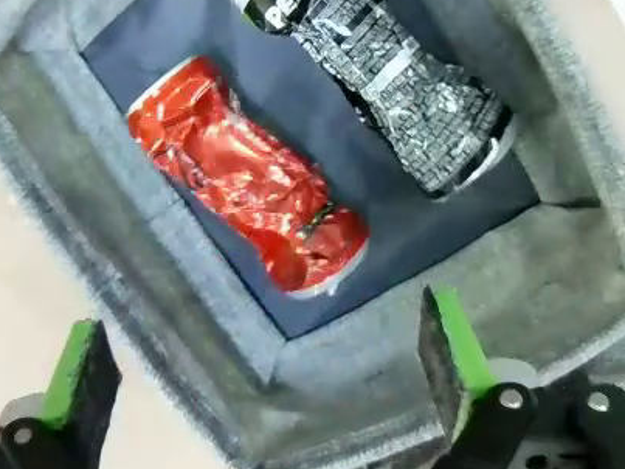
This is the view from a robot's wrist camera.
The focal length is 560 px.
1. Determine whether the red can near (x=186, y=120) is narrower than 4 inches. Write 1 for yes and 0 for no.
1
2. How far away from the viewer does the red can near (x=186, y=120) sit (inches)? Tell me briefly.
9.7 inches or so.
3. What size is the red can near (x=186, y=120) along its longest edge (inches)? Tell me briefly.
It's 4.8 inches long.
